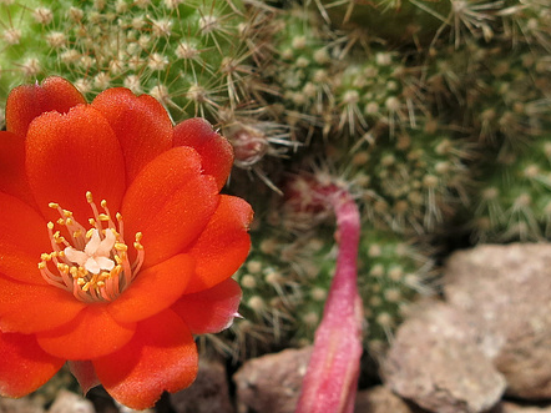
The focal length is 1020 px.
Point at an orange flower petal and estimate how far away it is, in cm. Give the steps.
Location: (168, 204)
Edge pixels: (145, 265), (192, 149)
Apparent size = √((192 − 145)² + (265 − 149)²) = 125 px
True size ≈ 1.3 cm
Depth = focal length × true size ÷ apparent size = 1020 × 1.3 ÷ 125 = 10.6 cm
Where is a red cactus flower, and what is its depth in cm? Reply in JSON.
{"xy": [86, 245], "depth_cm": 11.5}
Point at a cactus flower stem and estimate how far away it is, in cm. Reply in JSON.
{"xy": [325, 372], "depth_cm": 13.0}
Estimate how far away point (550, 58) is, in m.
0.153
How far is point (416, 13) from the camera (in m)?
0.137
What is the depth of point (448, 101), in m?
0.156
